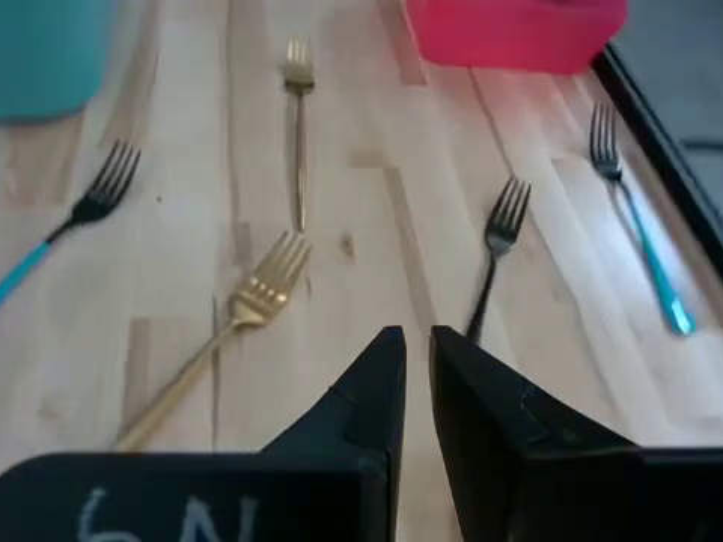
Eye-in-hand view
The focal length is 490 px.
Q: farther from camera: pixel (x=649, y=53) or pixel (x=368, y=304)?
A: Pixel (x=649, y=53)
Q: Quick one: depth of the dark fork seen at (x=496, y=241)?
A: Roughly 337 mm
Q: ok so pixel (x=615, y=444) and pixel (x=502, y=128), which one is further away from the camera in this shot
A: Pixel (x=502, y=128)
Q: Distance of pixel (x=547, y=292) from camera < 170 mm? Answer yes or no.
A: No
Q: distance pixel (x=368, y=304) and the dark fork seen at (x=496, y=241)
A: Roughly 106 mm
Q: What's the distance from my viewpoint to pixel (x=184, y=113)?
A: Roughly 360 mm
Q: Tell me the distance from the camera to pixel (x=671, y=282).
A: Roughly 343 mm
